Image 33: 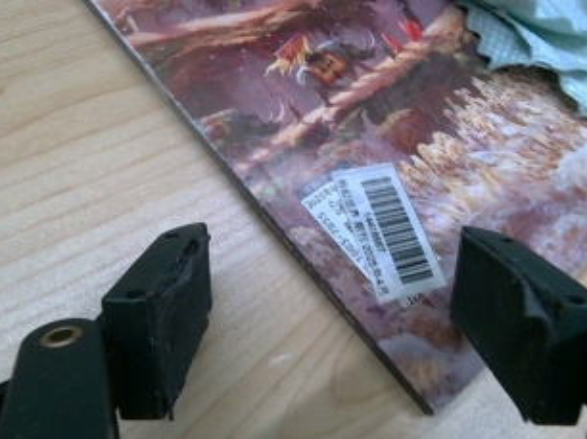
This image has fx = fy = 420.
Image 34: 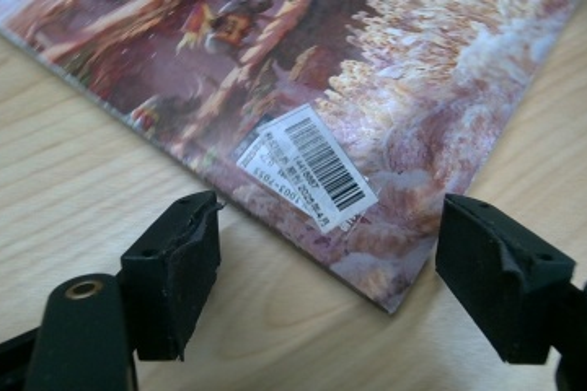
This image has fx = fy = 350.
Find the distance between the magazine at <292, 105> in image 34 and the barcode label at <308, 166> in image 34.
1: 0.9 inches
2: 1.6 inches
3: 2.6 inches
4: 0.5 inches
1
